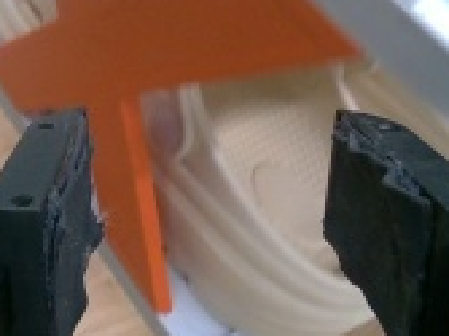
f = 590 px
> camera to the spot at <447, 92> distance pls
Approx. 104mm
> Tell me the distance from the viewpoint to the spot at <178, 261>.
Approx. 231mm
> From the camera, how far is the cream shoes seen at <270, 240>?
Approx. 201mm
